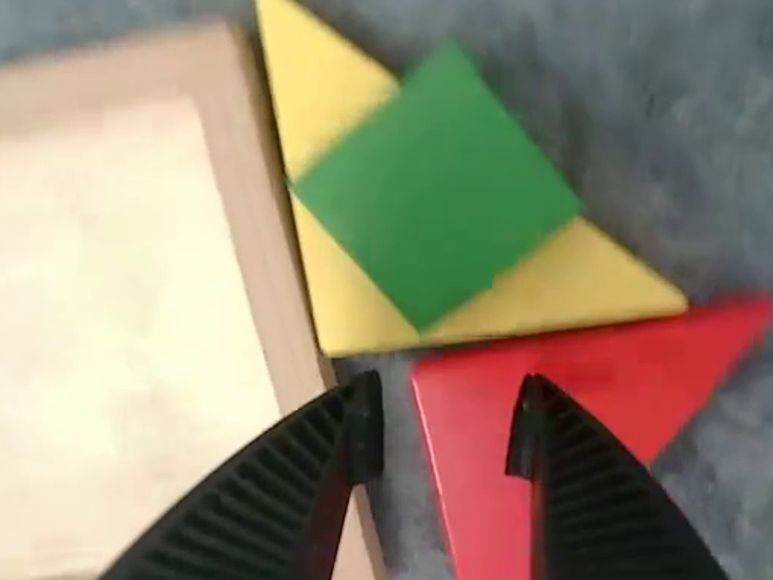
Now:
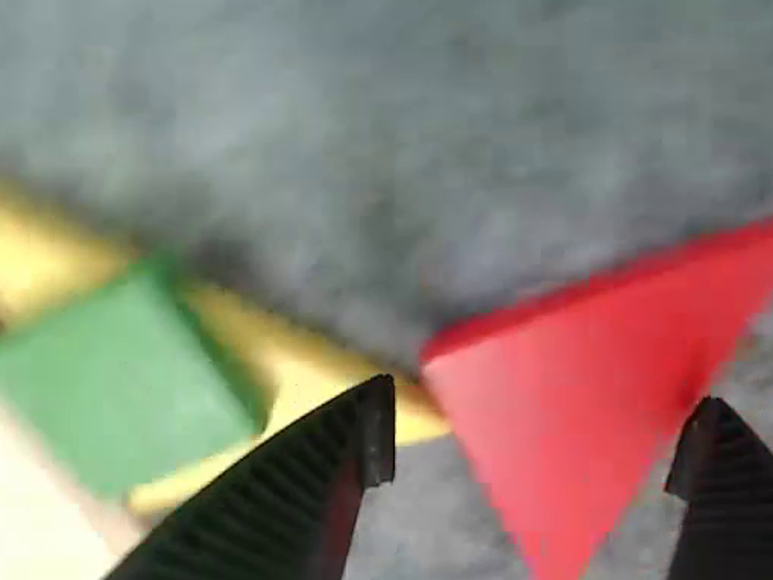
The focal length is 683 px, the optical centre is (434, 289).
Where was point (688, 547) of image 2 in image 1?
on the gripper
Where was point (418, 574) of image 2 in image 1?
hidden
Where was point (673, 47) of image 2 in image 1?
out of view
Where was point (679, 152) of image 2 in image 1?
out of view
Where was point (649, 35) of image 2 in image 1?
out of view
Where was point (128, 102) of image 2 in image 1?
out of view
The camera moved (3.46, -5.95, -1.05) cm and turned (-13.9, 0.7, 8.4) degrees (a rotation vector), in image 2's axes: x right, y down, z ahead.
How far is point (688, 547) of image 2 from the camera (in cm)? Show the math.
Same point in image 1: it moves with the camera, so can't triangulate
Depth by eye ≈ 8.8 cm
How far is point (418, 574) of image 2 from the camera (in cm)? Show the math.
Same point in image 1: hidden, so can't triangulate
Depth by eye ≈ 16.6 cm
